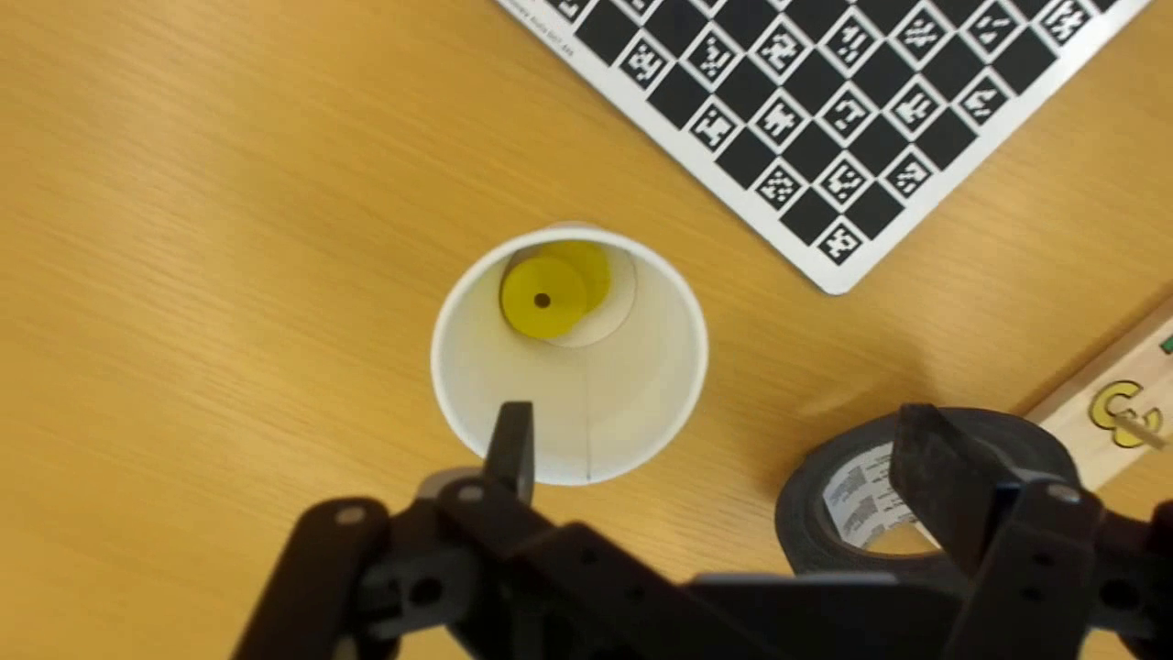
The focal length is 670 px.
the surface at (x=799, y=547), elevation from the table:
0.061 m
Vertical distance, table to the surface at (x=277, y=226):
0.000 m
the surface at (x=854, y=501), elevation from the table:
0.025 m
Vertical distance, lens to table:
0.307 m
